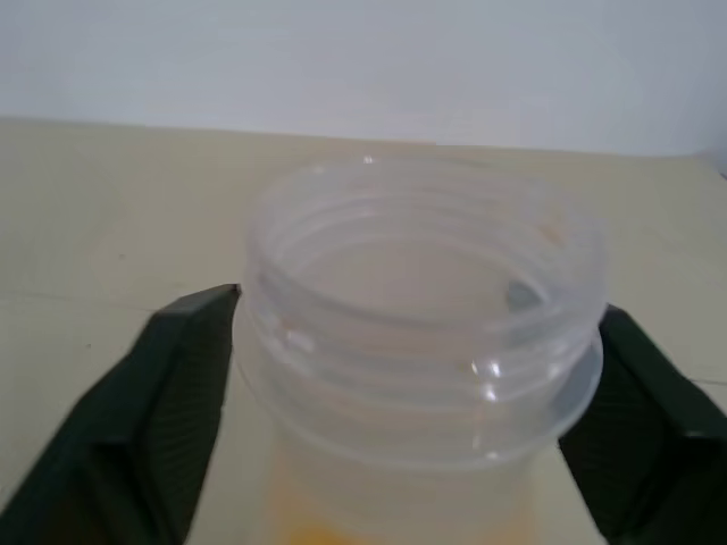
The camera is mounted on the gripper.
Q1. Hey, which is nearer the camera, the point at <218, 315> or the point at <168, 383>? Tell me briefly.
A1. Looks like the point at <168, 383>.

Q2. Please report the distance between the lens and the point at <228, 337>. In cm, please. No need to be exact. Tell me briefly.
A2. It's roughly 9 cm from the lens.

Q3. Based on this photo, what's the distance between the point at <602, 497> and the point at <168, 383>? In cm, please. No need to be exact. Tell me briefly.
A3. It comes to 7 cm.

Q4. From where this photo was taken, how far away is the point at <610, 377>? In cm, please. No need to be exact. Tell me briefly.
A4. Around 7 cm.

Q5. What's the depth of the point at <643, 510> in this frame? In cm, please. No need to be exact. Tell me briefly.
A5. Estimated at 6 cm.

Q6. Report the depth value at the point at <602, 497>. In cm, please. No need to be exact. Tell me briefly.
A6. 7 cm or so.

